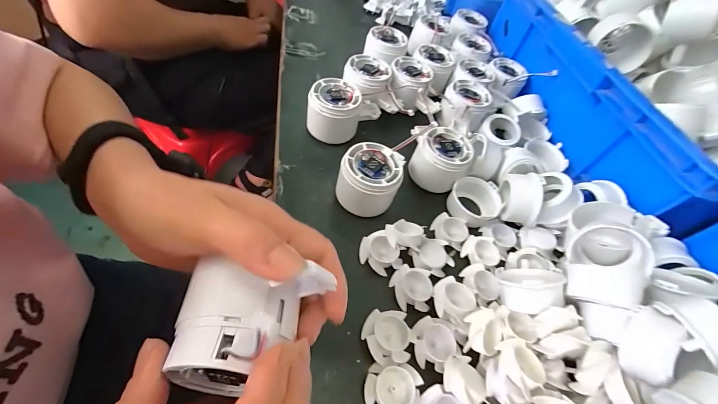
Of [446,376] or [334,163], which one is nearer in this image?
[446,376]

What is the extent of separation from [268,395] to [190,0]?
31.68 inches

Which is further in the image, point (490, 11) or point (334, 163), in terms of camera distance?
point (490, 11)

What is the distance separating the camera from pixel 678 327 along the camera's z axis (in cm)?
21.1

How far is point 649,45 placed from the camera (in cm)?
36.8

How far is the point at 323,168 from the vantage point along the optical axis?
1.140 feet

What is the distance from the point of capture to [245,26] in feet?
2.081

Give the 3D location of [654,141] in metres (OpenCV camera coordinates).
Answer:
(0.286, -0.058, 0.311)

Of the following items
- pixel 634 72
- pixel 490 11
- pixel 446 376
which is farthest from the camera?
pixel 490 11

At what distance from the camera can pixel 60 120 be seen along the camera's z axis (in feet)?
0.790

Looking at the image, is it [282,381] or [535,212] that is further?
[535,212]

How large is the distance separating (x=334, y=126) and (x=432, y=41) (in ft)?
0.776

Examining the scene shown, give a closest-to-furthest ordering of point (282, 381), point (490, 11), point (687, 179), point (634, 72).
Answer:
point (282, 381), point (687, 179), point (634, 72), point (490, 11)

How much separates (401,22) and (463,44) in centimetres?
14.1

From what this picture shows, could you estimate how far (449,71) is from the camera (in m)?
0.436

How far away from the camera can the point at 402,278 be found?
0.285m

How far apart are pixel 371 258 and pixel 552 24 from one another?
0.389 meters

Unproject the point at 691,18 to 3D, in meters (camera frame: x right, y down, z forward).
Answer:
(0.379, -0.209, 0.365)

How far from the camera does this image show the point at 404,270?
0.286 metres

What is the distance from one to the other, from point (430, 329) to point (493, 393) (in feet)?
0.198

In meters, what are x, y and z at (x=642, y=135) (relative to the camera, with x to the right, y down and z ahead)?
(0.284, -0.066, 0.320)

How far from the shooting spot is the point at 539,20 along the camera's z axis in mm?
441

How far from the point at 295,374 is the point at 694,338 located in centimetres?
25.0
